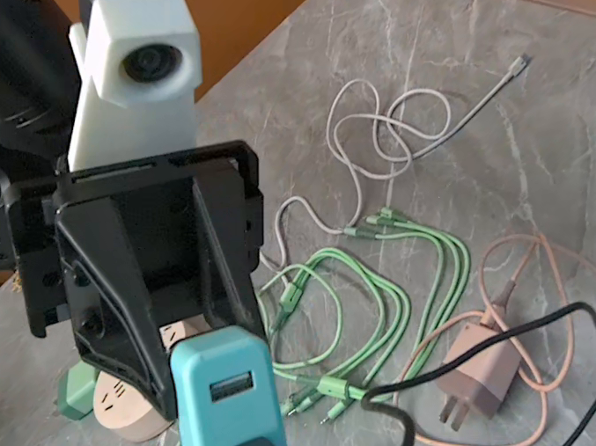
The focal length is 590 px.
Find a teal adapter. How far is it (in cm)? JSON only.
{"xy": [222, 362], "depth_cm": 17.0}
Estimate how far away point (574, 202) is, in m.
0.456
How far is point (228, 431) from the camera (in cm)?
16.5
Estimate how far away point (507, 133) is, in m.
0.537
